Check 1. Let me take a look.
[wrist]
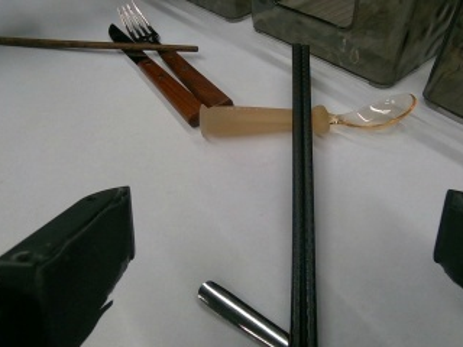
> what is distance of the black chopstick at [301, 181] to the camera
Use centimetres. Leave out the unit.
15.9
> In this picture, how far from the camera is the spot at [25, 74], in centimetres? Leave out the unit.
29.9
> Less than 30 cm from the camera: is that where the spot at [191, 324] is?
Yes
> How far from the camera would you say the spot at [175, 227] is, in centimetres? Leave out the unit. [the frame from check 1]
16.3
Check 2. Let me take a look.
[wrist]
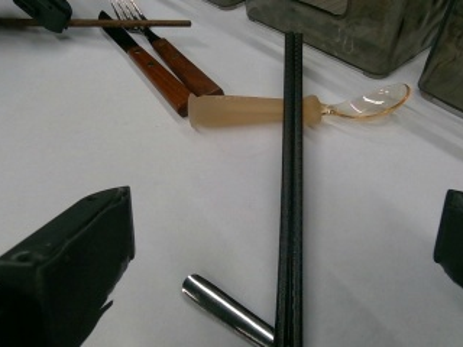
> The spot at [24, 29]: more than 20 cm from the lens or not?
Yes
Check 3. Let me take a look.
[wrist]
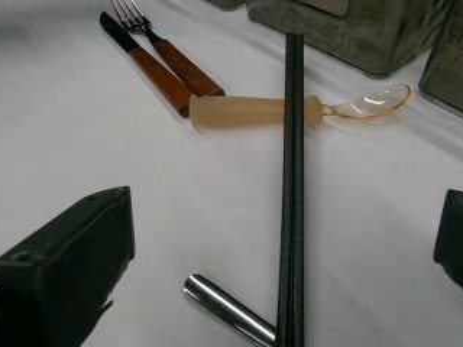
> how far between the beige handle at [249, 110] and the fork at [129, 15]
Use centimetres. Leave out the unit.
21.1
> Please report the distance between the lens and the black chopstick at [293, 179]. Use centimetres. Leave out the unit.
15.4
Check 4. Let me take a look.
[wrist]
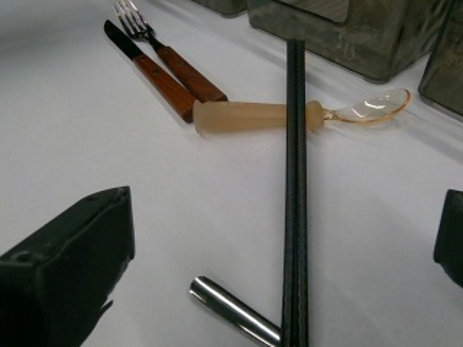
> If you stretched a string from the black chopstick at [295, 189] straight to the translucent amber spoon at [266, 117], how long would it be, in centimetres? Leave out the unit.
5.6
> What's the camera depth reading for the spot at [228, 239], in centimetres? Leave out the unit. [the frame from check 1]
15.4
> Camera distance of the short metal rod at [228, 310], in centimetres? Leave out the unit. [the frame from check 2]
12.4
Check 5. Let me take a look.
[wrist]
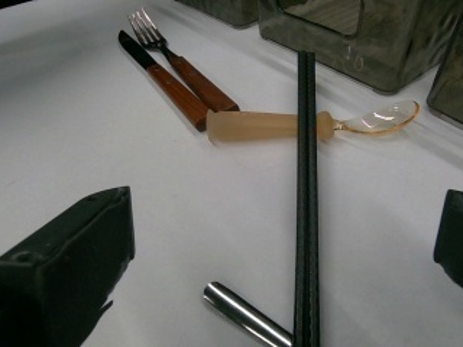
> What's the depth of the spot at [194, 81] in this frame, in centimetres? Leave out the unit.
24.5
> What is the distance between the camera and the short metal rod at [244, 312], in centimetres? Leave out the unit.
13.0
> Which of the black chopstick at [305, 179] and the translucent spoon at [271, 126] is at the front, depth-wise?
black chopstick
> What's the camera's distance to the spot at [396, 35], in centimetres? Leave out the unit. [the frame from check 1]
18.6
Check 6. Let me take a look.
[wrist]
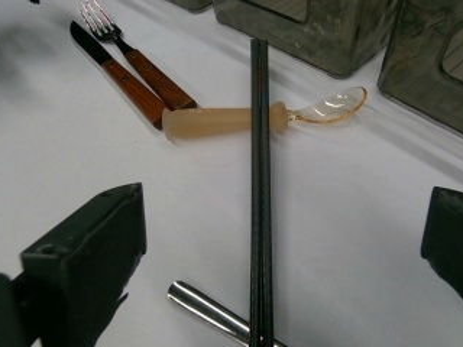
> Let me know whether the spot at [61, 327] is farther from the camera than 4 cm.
Yes
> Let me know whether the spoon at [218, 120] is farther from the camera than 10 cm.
Yes
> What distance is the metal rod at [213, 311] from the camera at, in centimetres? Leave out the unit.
14.2
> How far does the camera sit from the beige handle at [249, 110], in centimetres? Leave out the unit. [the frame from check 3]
18.8
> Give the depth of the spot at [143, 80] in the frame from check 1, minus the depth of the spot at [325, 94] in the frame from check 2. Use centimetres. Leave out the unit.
6.0
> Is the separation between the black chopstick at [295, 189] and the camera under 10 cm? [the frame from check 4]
No
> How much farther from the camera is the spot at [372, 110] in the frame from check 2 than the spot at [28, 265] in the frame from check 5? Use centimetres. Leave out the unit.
12.8
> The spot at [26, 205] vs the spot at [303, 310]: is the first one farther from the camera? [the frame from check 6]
Yes
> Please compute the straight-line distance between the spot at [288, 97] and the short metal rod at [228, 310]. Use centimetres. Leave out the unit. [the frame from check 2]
11.9
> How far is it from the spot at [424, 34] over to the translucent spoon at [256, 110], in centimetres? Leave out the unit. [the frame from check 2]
13.0
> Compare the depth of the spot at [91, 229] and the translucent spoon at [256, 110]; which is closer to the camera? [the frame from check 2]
spot at [91, 229]
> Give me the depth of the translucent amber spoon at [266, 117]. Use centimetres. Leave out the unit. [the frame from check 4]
19.1
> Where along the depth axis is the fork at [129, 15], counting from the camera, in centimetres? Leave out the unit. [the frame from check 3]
31.9
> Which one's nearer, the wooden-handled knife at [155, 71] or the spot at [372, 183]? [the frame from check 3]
spot at [372, 183]
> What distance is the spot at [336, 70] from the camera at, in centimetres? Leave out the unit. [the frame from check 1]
23.4
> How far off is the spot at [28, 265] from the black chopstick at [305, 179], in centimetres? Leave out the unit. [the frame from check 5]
13.2
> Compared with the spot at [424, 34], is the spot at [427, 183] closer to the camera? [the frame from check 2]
Yes
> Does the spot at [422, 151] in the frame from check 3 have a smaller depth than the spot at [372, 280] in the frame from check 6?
No
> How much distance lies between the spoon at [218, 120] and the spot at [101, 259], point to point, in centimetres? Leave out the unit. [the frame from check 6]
14.0
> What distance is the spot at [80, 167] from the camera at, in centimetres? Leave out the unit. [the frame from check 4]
20.0
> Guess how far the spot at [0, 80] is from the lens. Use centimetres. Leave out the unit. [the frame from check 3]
27.4
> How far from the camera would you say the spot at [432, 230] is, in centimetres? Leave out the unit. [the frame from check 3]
13.5
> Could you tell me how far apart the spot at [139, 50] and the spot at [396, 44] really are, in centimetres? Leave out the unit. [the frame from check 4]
20.7
